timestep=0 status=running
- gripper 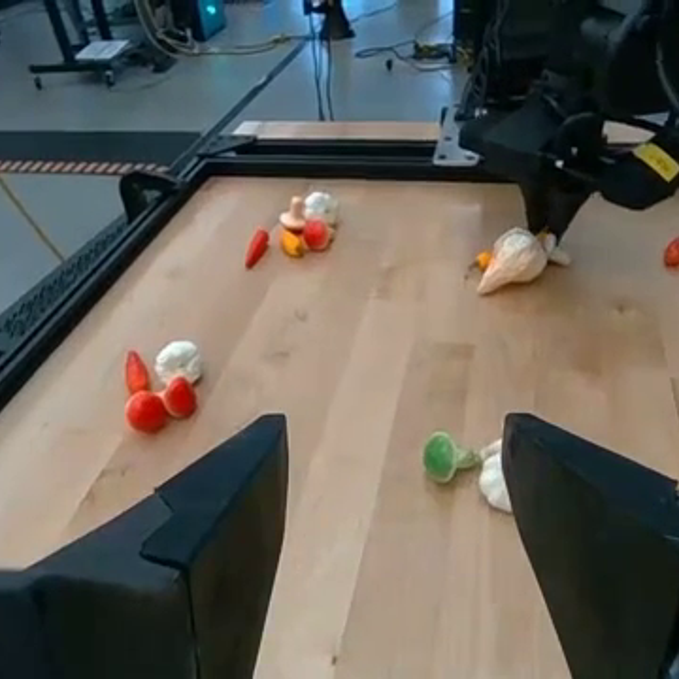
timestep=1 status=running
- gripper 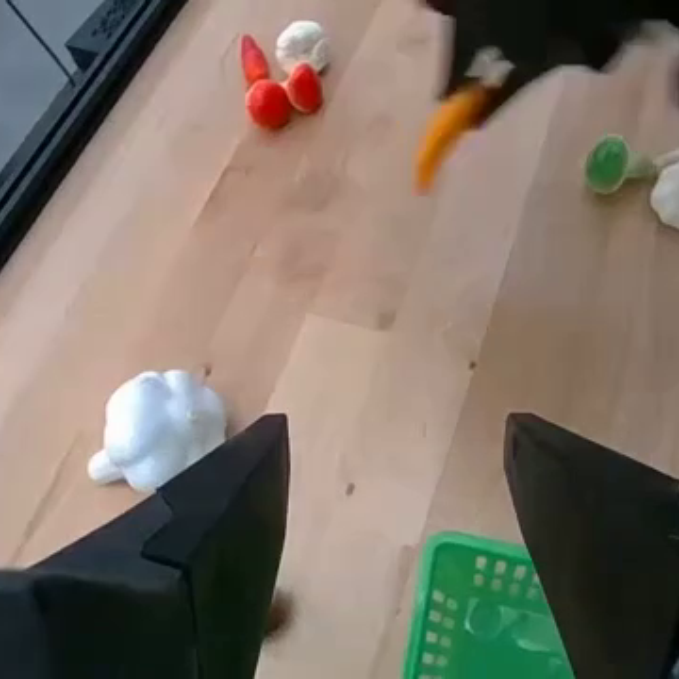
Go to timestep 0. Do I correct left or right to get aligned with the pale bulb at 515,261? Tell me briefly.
Right, that's it.
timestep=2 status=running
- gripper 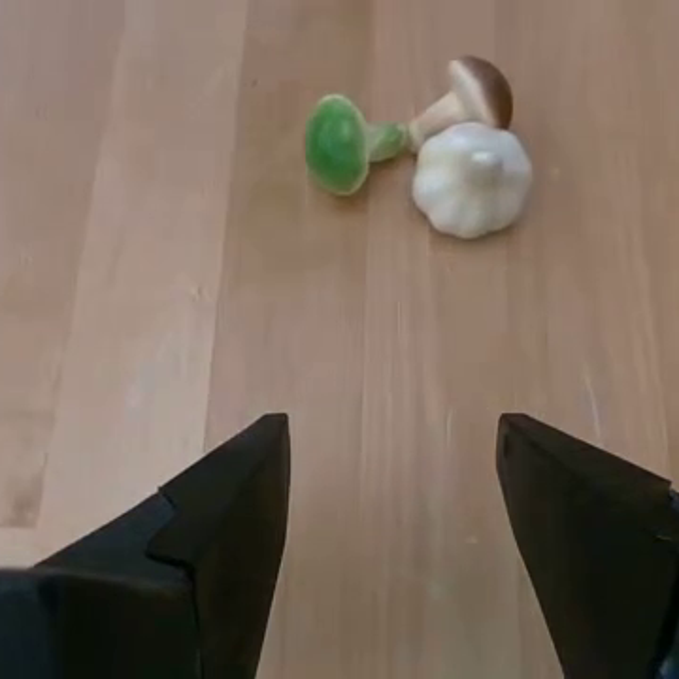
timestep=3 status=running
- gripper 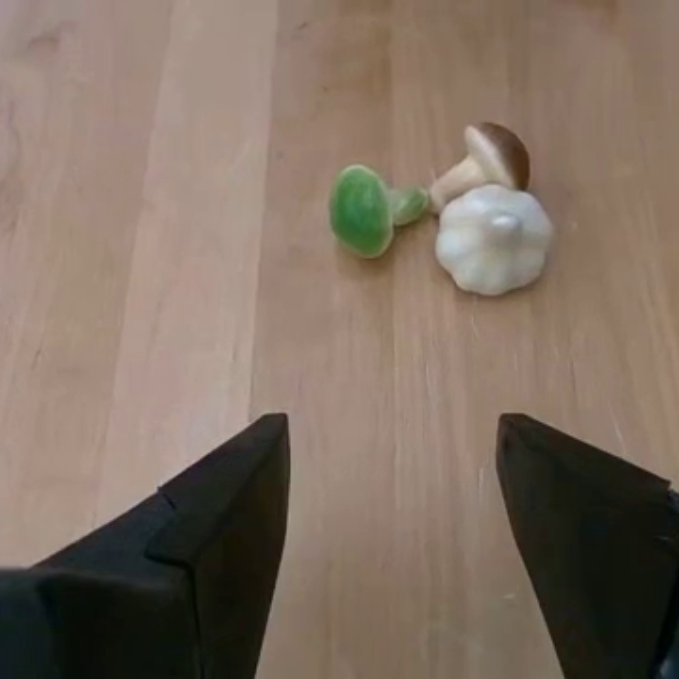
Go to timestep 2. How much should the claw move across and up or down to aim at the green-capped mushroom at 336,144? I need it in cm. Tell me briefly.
Adjust 1.2 centimeters left and 4.9 centimeters up.
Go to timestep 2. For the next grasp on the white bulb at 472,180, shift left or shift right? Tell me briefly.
Pretty sure it's right.
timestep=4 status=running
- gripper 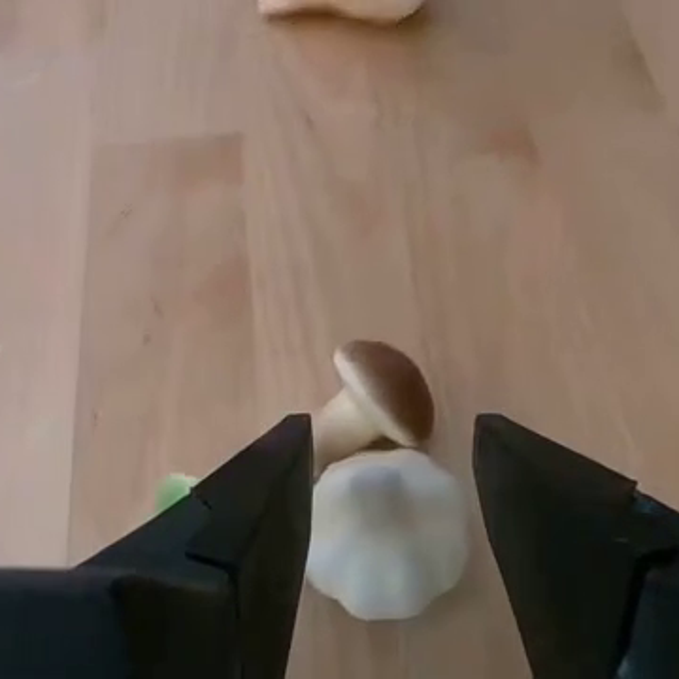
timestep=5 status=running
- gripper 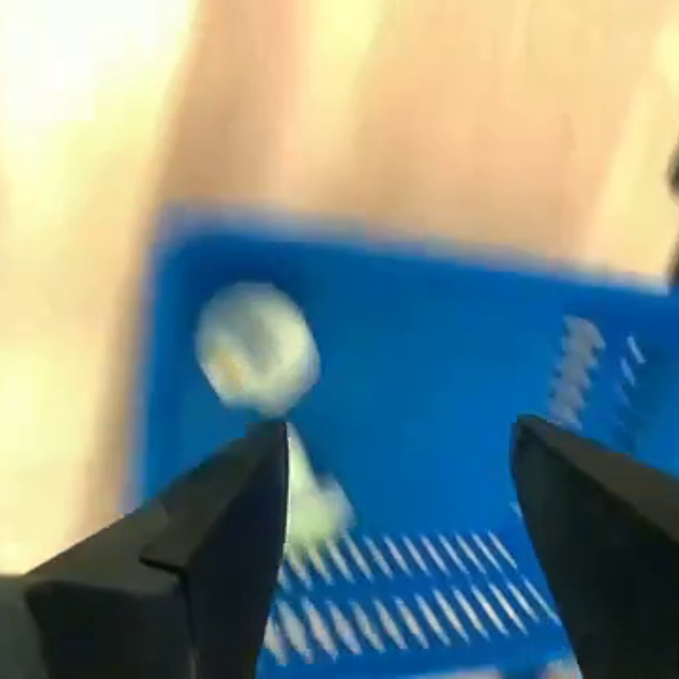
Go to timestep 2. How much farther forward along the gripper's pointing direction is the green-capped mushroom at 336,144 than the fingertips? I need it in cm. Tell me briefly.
The green-capped mushroom at 336,144 is 10.3 centimeters ahead.
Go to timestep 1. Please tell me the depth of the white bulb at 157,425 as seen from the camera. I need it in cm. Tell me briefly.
Somewhere near 26.4 centimeters.
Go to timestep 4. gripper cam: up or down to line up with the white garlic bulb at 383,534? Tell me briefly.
Down, in its own frame.
